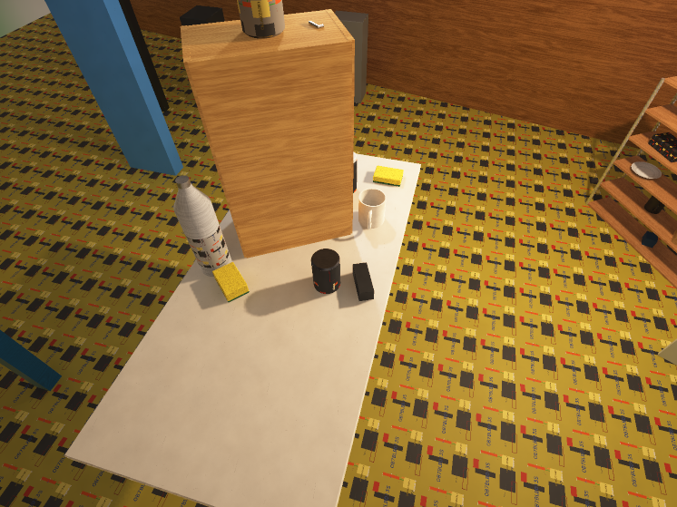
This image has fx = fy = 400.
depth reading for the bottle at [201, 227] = 38.5 inches
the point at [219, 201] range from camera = 102.3 inches
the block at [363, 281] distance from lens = 41.6 inches
